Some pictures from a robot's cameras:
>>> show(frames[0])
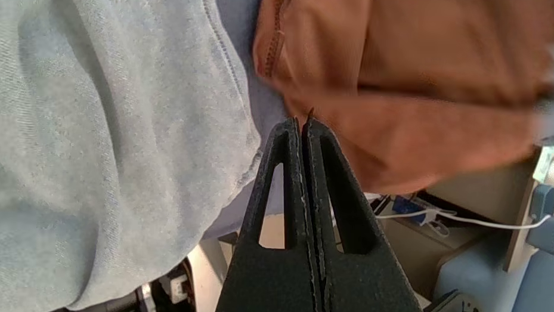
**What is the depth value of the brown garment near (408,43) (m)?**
0.303 m

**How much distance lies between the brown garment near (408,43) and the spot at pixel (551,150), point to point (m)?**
1.047 m

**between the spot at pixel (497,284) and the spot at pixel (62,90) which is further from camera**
the spot at pixel (497,284)

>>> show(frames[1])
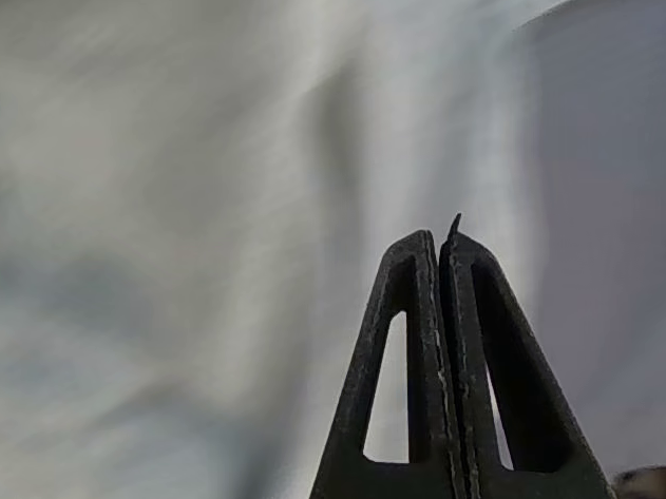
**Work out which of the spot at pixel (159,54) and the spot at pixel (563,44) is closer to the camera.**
the spot at pixel (159,54)

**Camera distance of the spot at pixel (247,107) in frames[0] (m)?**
0.299 m

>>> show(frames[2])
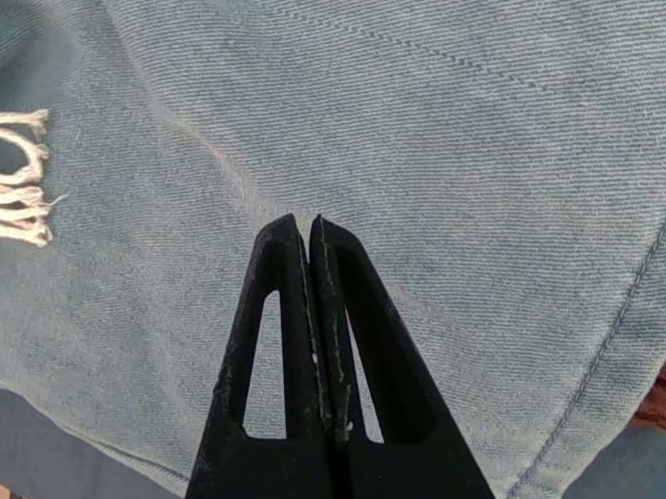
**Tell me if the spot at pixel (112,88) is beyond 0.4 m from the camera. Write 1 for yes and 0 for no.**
0

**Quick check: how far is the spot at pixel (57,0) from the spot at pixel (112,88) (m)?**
0.031 m

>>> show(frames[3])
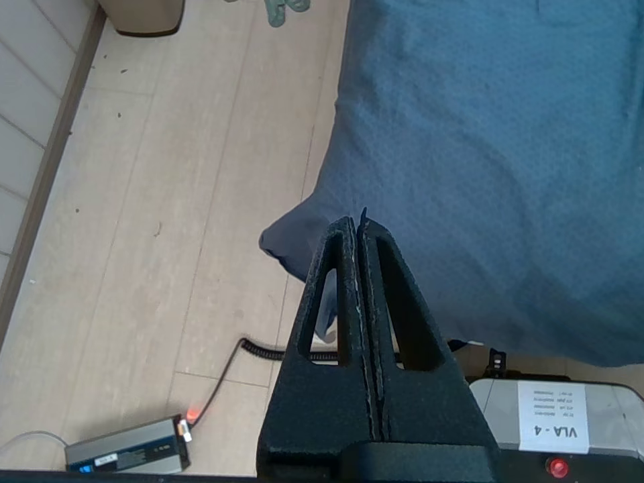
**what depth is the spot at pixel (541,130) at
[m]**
0.369 m

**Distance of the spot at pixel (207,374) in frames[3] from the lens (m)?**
0.894 m

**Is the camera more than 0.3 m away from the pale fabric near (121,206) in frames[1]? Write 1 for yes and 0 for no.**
0

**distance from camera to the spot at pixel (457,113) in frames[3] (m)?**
0.372 m

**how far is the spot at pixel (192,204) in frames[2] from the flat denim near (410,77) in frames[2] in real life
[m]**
0.077 m

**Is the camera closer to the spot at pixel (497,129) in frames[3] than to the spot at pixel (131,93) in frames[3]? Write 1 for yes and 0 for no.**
1

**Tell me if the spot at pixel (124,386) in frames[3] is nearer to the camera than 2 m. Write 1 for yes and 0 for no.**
1

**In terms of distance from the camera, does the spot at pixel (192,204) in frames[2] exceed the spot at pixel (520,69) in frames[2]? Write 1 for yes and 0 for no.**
1

